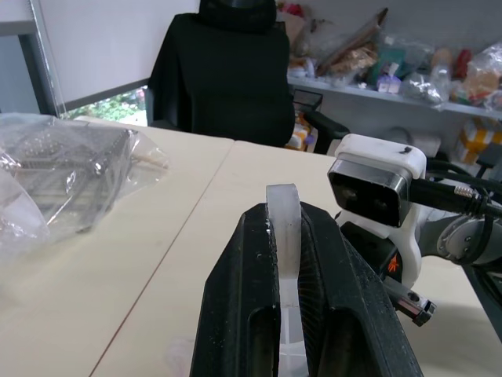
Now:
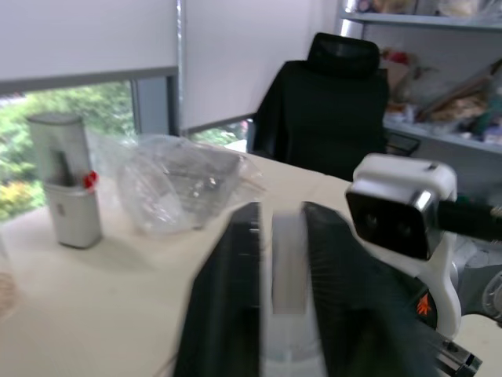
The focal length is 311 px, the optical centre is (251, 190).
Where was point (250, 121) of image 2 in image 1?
[145, 88]
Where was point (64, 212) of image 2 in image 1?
out of view
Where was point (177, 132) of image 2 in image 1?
[52, 109]
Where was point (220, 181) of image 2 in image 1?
[105, 164]
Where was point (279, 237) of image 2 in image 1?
moved
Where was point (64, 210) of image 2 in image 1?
out of view
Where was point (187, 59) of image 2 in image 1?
[45, 12]
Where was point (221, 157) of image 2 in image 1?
[103, 134]
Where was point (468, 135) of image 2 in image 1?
[364, 85]
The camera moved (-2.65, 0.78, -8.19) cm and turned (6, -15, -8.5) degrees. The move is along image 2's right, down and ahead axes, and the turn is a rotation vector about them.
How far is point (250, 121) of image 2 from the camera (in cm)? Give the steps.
Match in image 1: (145, 88)
Lens distortion: small
Without the rotation = (145, 88) rotated by (-6, 15, 8.5) degrees = (244, 119)
Shift in x = 244 - 250 = -6 px, too small to triangulate
Estimated depth ≈ 137.1 cm
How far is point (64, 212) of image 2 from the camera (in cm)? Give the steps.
Match in image 1: out of view, so can't triangulate
Estimated depth ≈ 41.4 cm
